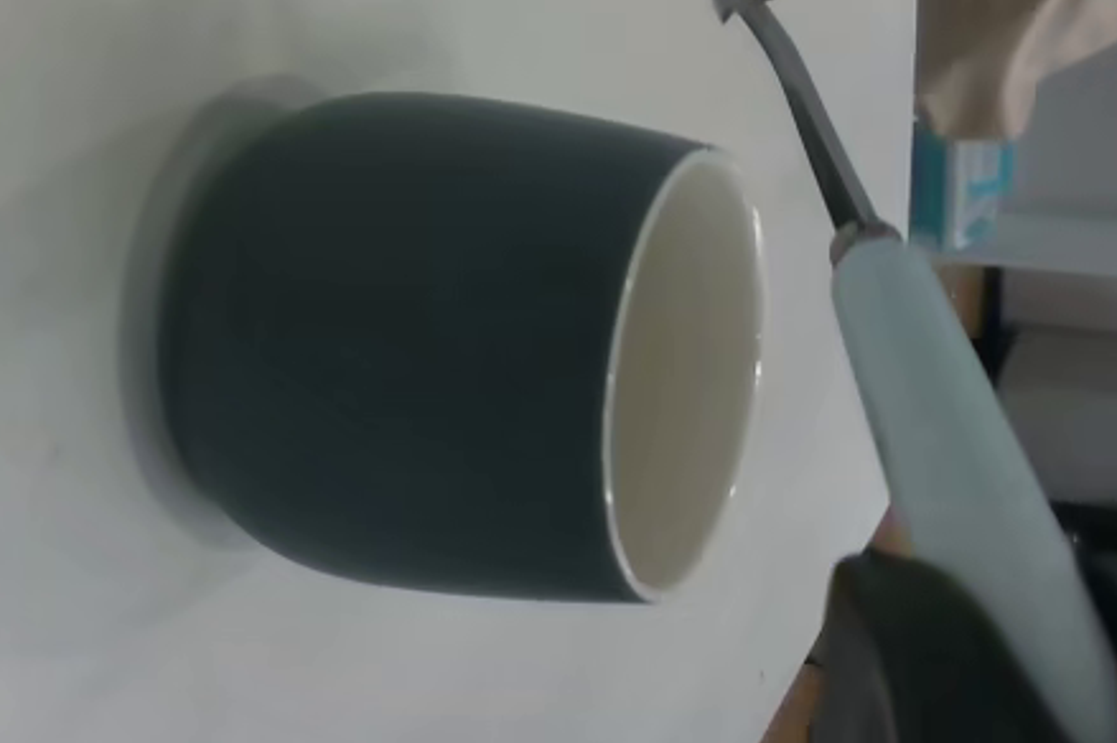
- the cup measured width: 12 centimeters.
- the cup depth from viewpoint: 25 centimeters.
